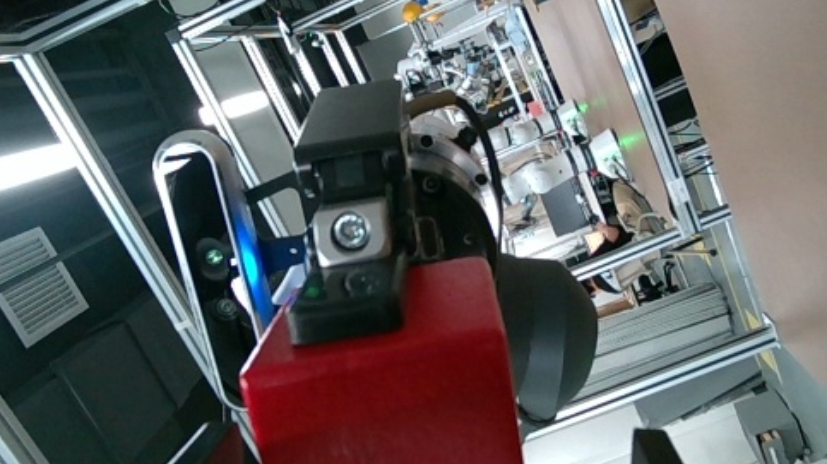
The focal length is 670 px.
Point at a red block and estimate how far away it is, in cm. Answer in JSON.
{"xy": [387, 432], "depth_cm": 13.6}
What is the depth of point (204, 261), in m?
0.227
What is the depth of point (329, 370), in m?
0.132
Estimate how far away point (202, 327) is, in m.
0.233
